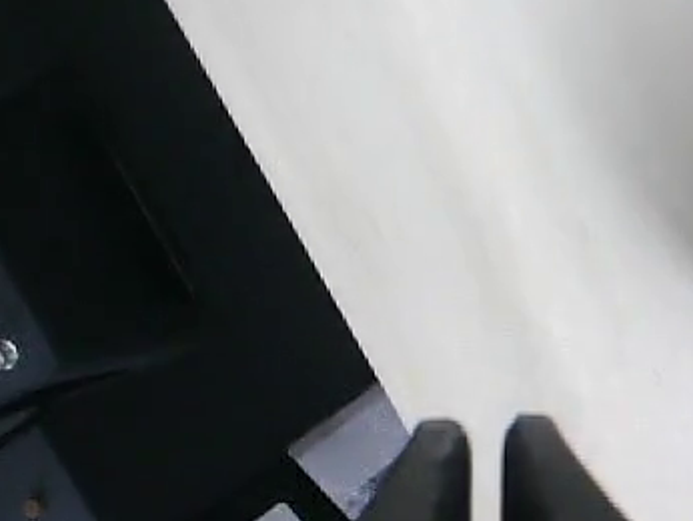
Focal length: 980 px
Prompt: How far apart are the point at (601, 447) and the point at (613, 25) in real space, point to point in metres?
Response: 0.125m

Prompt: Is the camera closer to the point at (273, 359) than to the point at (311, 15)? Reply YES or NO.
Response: NO

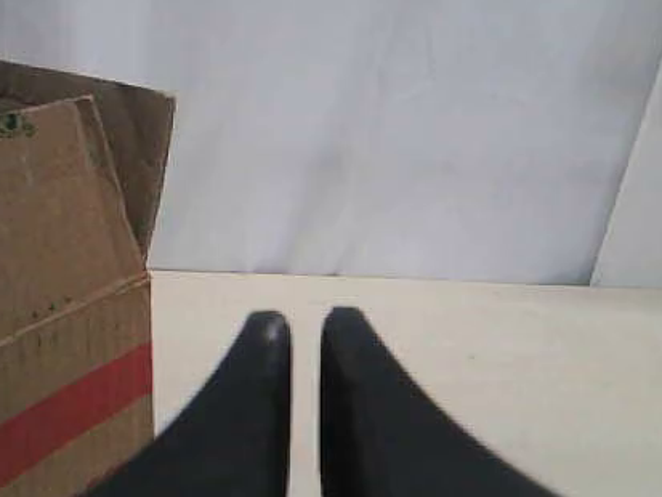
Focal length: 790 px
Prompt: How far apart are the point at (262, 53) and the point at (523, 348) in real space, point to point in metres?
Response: 0.312m

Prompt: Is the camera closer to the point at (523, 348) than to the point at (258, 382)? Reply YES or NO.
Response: NO

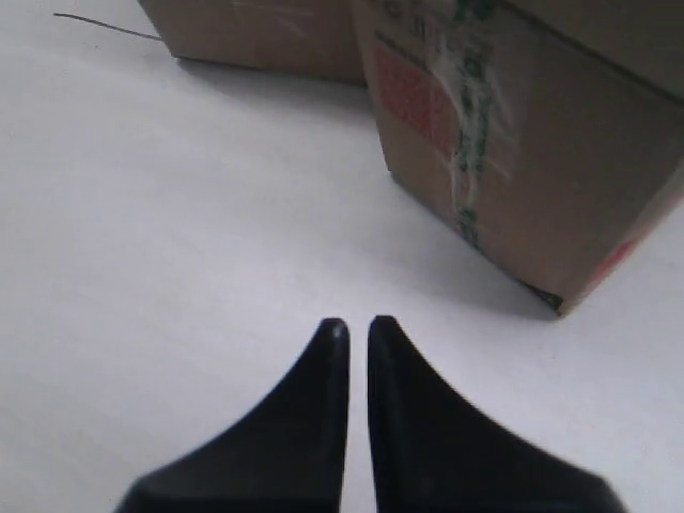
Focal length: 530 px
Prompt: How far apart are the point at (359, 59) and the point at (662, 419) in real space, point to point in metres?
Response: 0.260m

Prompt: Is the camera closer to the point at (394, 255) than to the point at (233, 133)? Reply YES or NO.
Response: YES

